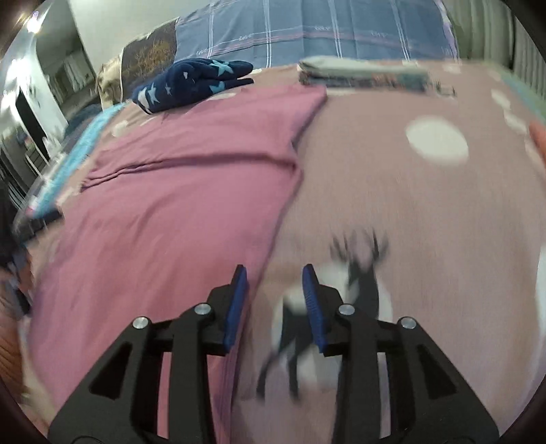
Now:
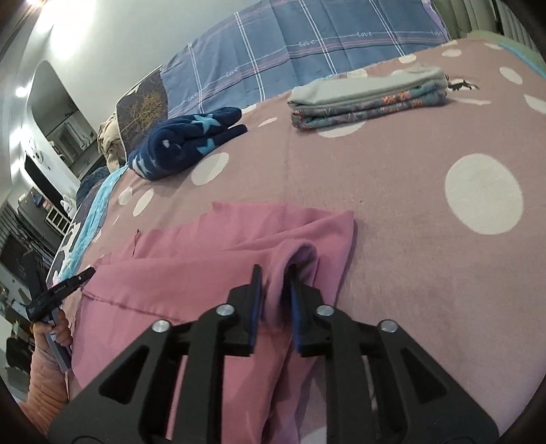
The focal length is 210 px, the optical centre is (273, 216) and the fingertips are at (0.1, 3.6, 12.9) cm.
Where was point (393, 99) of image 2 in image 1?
[382, 79]
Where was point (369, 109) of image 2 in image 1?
[362, 82]
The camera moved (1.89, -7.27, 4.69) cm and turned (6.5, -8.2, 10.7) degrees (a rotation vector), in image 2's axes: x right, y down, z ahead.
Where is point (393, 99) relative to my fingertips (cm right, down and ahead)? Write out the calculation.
Match in image 1: (382, 79)
Lens distortion: too large to triangulate
Estimated depth: about 18.6 cm
Right of the camera: about 13.8 cm
Down from the camera: about -13.5 cm
Offset = (right, down, depth) - fingertips = (13.8, -13.5, 18.6) - (0.1, 3.6, 12.9) = (13.7, -17.1, 5.7) cm
Between the fingers? no
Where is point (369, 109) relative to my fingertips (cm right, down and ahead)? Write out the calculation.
Match in image 1: (362, 82)
Lens distortion: too large to triangulate
Estimated depth: about 20.4 cm
Right of the camera: about 11.2 cm
Down from the camera: about -12.5 cm
Offset = (right, down, depth) - fingertips = (11.2, -12.5, 20.4) - (0.1, 3.6, 12.9) = (11.1, -16.1, 7.5) cm
Between the fingers? no
